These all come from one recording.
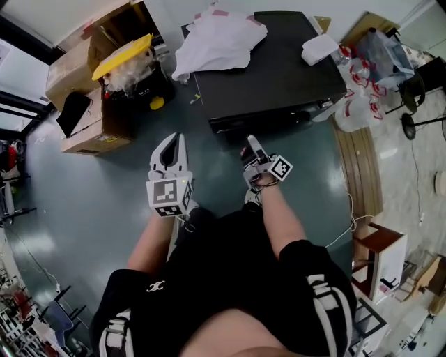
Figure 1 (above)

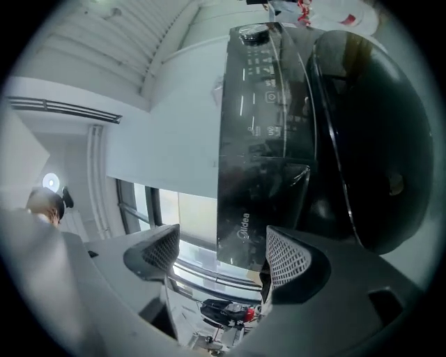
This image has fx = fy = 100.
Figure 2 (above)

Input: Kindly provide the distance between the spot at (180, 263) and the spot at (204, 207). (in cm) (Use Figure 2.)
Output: 154 cm.
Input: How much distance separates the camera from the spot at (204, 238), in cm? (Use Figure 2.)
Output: 158 cm.
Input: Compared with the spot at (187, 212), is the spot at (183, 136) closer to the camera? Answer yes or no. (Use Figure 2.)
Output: Yes.
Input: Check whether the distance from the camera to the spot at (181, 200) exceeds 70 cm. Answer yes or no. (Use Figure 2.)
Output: Yes.
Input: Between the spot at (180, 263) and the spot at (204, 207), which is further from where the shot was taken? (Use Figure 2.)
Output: The spot at (180, 263).
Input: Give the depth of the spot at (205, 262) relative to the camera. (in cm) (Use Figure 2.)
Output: 161 cm.
